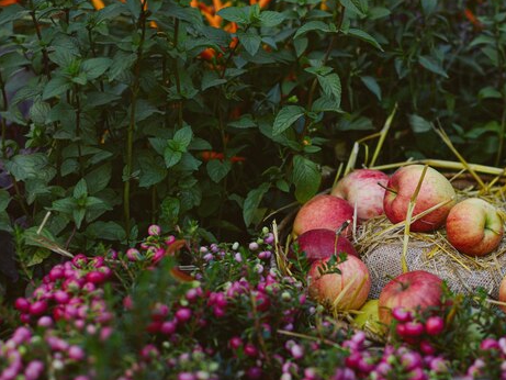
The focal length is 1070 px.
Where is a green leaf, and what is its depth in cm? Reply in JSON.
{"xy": [305, 178], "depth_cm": 124.1}
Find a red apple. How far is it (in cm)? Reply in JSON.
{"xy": [424, 199], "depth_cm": 124.1}
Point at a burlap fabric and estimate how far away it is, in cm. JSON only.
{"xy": [450, 257], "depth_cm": 121.6}
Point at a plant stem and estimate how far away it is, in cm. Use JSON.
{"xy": [134, 116], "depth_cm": 113.9}
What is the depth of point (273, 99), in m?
1.27
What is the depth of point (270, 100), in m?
1.25
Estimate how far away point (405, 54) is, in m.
1.36
